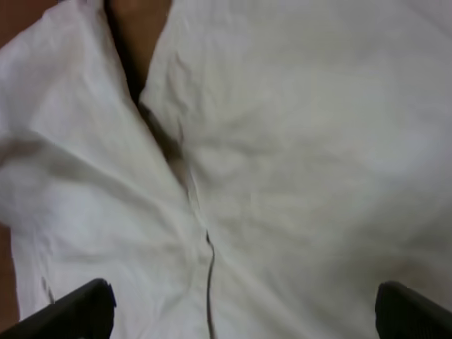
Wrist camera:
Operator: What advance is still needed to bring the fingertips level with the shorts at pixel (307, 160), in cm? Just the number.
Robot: 17
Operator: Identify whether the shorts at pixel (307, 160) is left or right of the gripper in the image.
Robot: right
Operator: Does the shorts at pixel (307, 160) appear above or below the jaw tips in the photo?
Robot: above
